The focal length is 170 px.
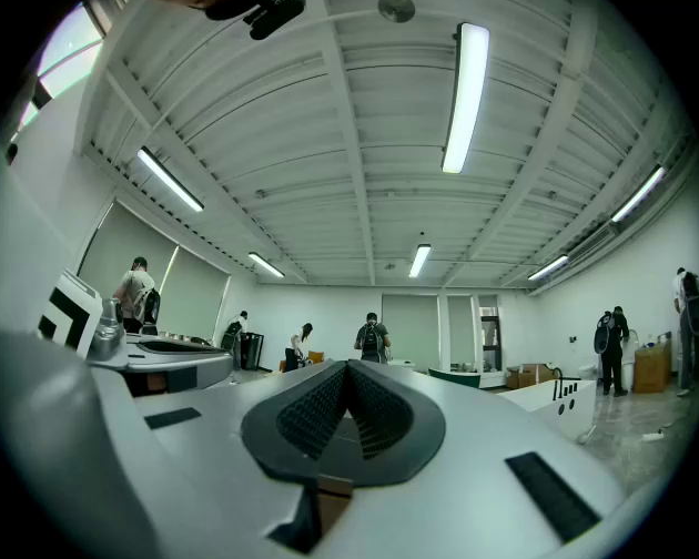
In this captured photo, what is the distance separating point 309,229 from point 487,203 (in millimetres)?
2708

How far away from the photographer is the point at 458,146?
97.7 centimetres

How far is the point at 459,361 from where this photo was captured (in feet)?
12.299

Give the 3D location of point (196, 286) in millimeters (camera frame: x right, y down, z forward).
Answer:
(-3759, 178, 3286)

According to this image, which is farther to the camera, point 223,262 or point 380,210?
point 223,262

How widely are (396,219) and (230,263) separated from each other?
14.401 ft

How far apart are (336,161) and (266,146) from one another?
76.2cm

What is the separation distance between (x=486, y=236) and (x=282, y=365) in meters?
4.682

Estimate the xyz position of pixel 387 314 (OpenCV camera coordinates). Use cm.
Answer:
(103.4, 94.6, 441.4)

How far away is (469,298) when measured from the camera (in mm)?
4236

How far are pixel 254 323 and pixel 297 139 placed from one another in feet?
15.903

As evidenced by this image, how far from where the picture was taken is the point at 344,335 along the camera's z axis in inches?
167.51

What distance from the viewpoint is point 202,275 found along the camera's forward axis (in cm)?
341.7

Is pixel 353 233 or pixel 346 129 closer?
pixel 346 129

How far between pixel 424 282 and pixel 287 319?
3.920 metres

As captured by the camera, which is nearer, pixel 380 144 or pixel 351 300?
pixel 380 144

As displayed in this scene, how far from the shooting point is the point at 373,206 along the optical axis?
85.12 inches

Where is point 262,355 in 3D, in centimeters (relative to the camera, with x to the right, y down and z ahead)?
(-246.8, 216.1, 420.7)

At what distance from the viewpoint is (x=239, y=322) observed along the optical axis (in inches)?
143.77

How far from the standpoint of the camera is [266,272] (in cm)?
479.3

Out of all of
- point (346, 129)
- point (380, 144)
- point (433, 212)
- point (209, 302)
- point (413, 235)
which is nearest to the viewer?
point (346, 129)

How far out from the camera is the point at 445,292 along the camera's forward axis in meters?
4.335

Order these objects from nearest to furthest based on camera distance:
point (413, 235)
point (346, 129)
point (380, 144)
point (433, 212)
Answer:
1. point (346, 129)
2. point (380, 144)
3. point (433, 212)
4. point (413, 235)
